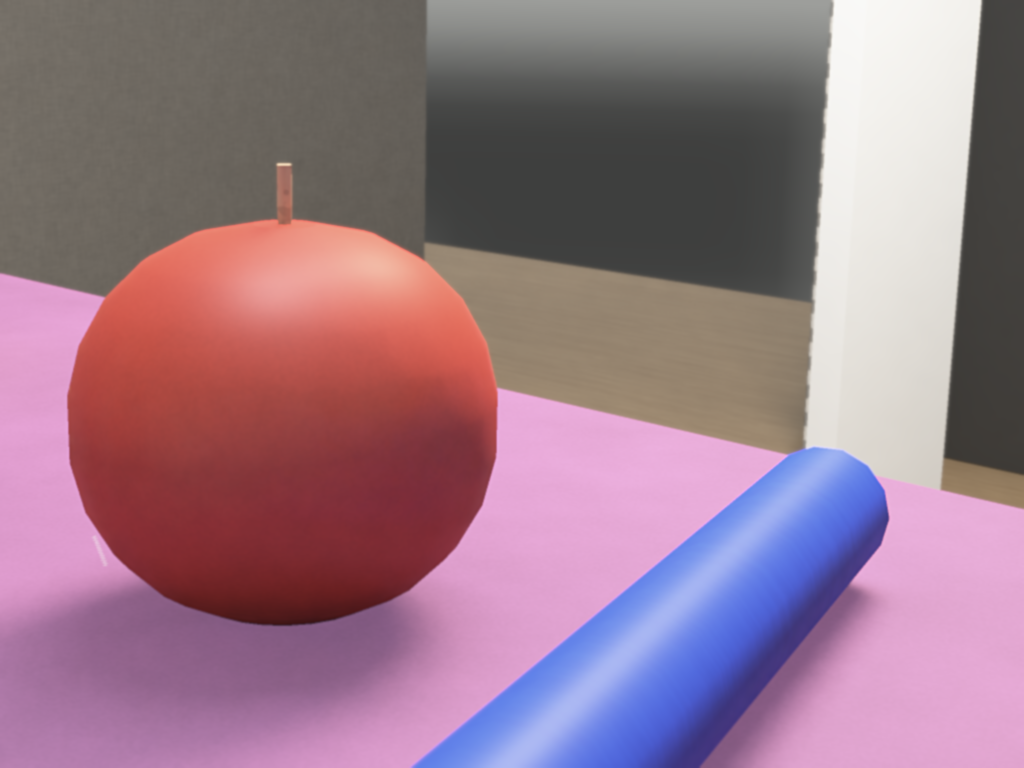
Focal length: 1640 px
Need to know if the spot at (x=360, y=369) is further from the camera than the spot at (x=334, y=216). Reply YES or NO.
NO
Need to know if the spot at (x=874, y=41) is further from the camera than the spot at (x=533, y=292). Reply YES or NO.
NO
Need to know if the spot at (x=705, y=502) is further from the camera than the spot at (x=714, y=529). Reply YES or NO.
YES
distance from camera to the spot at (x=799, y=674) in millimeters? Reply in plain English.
The depth is 269 millimetres.
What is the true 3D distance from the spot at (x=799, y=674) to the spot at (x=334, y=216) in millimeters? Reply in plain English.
Somewhere around 4963 millimetres.
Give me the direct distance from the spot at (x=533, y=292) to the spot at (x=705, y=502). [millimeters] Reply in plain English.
Around 5157 millimetres.
